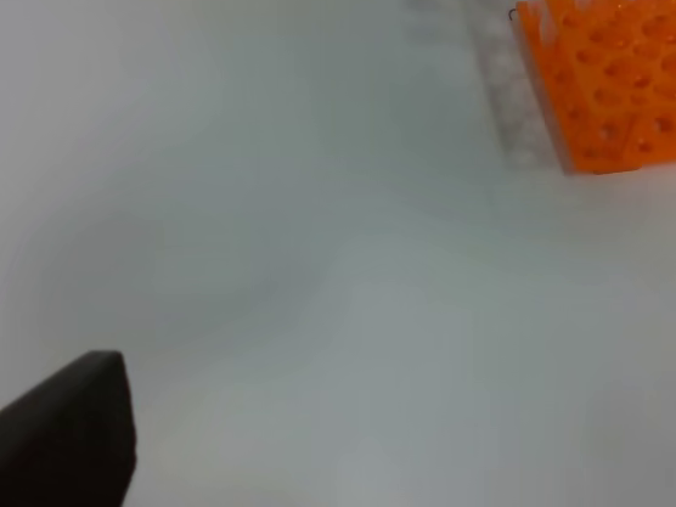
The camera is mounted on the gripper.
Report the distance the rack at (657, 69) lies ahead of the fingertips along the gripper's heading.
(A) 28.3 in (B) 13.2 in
(B) 13.2 in
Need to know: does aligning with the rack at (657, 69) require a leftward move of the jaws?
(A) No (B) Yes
(A) No
